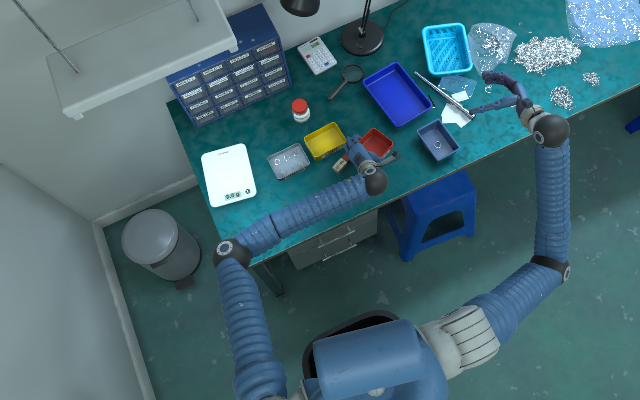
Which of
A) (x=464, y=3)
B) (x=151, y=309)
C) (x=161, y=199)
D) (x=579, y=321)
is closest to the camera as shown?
(x=464, y=3)

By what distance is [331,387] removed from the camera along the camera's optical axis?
3.199 ft

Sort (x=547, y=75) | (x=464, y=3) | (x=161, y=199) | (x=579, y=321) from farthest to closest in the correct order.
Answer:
(x=161, y=199)
(x=579, y=321)
(x=464, y=3)
(x=547, y=75)

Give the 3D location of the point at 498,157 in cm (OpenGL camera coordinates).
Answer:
(89.4, 21.3, -267.5)

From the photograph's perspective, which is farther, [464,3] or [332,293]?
[332,293]

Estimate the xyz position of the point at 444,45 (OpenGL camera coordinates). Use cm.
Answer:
(47.8, 59.4, -205.3)

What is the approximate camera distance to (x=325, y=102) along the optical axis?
6.604 ft

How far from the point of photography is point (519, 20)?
2065 millimetres

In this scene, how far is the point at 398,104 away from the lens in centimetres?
198.0

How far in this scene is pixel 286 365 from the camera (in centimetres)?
240.8

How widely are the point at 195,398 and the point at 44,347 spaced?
84.6 centimetres

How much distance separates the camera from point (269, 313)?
2499 mm

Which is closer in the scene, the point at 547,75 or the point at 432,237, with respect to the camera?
the point at 547,75

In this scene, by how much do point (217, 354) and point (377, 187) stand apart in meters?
1.319

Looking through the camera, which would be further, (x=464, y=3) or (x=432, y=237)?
(x=432, y=237)

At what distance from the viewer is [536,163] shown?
143.8 centimetres

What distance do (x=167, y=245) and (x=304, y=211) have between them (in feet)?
3.071

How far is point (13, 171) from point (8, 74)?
53.7 centimetres

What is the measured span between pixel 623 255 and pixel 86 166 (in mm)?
2418

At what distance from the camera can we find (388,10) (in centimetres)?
213.9

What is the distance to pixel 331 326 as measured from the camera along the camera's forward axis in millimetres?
2452

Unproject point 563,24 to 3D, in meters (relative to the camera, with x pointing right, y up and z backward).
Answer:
(0.930, 0.670, -2.041)

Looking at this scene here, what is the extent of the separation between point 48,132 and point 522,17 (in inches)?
72.90
